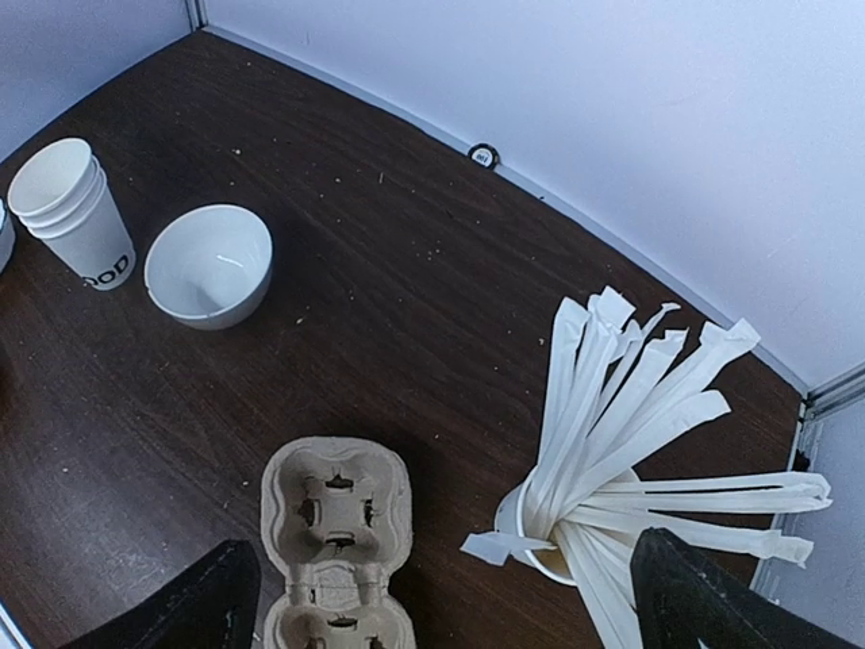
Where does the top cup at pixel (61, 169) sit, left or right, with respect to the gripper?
Left.

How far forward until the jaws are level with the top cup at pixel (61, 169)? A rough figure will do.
0.26 meters.

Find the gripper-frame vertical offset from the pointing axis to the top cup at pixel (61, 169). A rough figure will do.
Up by 0.09 meters.

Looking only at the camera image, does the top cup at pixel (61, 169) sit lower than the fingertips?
No.

